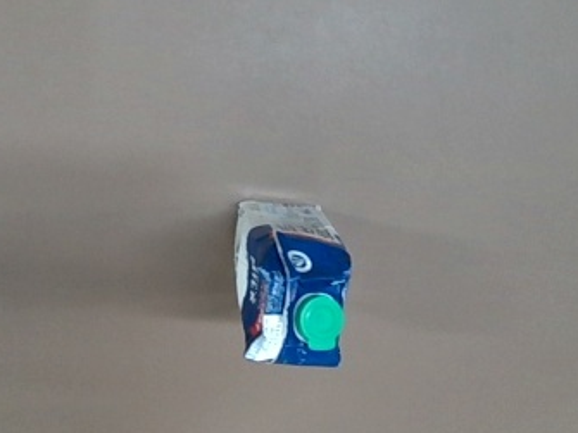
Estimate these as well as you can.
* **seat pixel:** No seat visible.
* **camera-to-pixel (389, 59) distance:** 591 mm.
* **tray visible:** NO.
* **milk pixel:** (292, 288)
